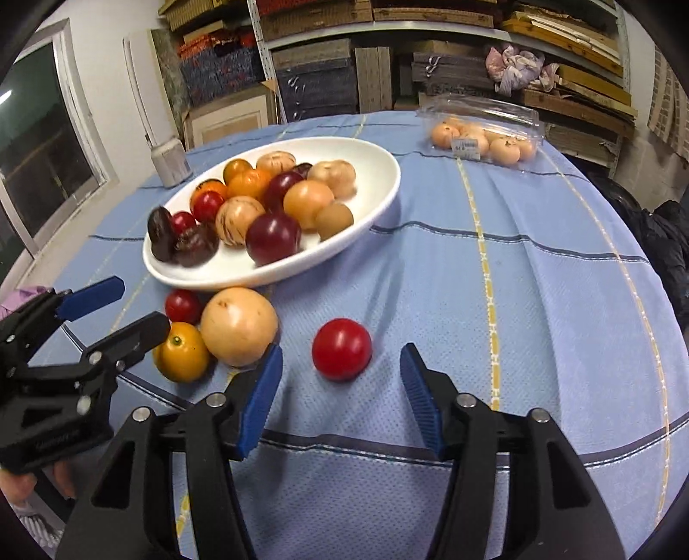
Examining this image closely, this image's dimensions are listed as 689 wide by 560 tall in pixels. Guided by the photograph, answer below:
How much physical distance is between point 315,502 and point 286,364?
0.080 metres

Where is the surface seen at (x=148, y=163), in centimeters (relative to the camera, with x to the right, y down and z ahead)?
(-107.9, -67.9, 108.5)

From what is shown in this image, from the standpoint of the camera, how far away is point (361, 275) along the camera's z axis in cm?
18.3

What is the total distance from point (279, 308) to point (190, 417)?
11.3 cm

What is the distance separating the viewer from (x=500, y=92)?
29.09 inches

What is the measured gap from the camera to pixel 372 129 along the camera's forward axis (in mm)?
403

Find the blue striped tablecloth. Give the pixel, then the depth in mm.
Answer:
(538, 301), 141 mm

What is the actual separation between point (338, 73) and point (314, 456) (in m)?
1.377

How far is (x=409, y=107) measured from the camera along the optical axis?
1.021 m

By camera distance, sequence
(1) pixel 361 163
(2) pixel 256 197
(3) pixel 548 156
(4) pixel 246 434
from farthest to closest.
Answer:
(3) pixel 548 156 > (1) pixel 361 163 > (2) pixel 256 197 > (4) pixel 246 434

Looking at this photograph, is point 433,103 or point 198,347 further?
point 433,103

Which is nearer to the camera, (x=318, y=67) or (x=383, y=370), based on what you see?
(x=383, y=370)

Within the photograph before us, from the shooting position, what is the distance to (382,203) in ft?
0.562

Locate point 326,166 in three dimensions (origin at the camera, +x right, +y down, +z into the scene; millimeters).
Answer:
(-13, -107, 225)

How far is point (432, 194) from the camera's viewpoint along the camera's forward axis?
9.46 inches

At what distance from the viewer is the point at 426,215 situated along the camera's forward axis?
218 mm

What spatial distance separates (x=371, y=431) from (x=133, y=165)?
1.605m

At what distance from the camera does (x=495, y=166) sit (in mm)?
274
